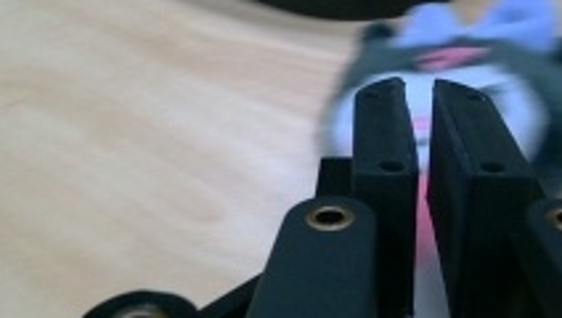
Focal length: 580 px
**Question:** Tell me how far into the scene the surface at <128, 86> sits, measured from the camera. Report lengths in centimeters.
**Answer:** Around 23.3 cm.

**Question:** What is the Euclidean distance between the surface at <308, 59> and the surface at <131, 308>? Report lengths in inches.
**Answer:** Around 6.8 in.

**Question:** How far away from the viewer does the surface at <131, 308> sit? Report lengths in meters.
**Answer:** About 0.065 m.

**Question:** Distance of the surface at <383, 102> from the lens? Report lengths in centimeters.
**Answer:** 9.5 cm, roughly.

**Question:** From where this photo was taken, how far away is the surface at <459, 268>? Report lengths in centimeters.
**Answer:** Roughly 7.7 cm.

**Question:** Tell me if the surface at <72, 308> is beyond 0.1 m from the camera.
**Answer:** Yes

